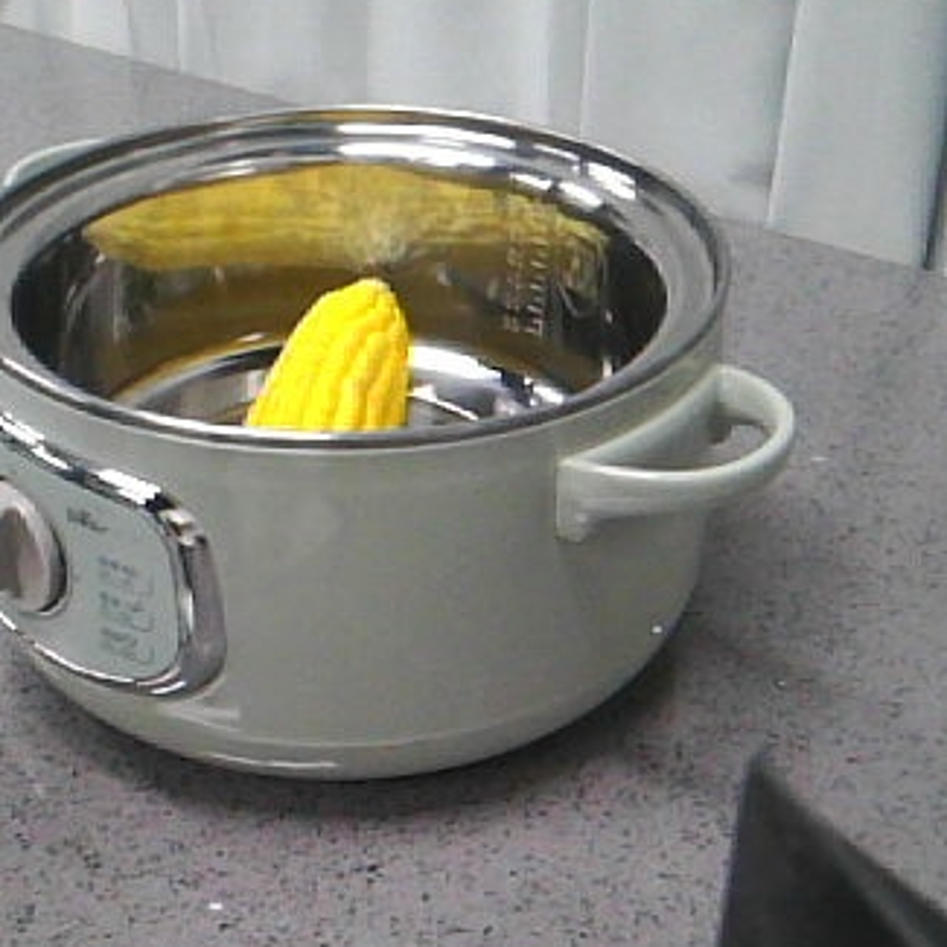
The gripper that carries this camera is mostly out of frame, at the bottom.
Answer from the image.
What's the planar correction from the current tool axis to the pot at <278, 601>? The alignment correction needed for the pot at <278, 601> in gripper coordinates is 14 mm to the left and 78 mm down.
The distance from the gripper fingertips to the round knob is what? Distance is 300 mm.
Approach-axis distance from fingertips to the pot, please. Around 247 mm forward.
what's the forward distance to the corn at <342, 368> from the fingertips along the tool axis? Close to 365 mm.
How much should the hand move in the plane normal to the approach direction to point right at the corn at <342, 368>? Move 4 mm to the right and 45 mm down.
